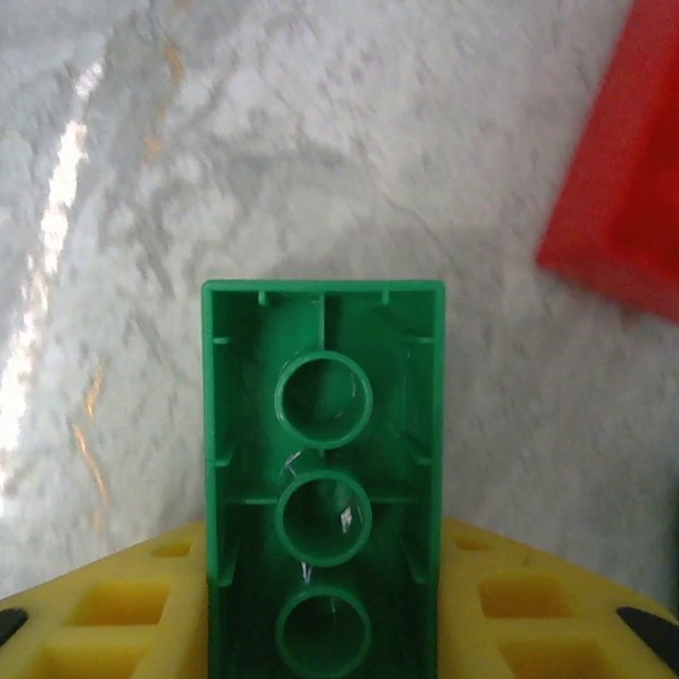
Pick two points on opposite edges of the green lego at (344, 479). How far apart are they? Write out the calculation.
True span ≈ 3.1 cm
Edge pixels: (205, 479), (442, 479)
Apparent span = 442 − 205 = 237 px
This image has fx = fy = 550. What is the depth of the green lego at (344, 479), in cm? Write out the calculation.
Distance = focal length × true span / apparent span = 550 × 3.1 / 237 = 7.2 cm
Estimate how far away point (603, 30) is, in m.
0.102
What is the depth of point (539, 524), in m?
0.104
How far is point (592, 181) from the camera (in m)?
0.090
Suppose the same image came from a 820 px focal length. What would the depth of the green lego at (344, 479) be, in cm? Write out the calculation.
Distance = focal length × true span / apparent span = 820 × 3.1 / 237 = 10.7 cm
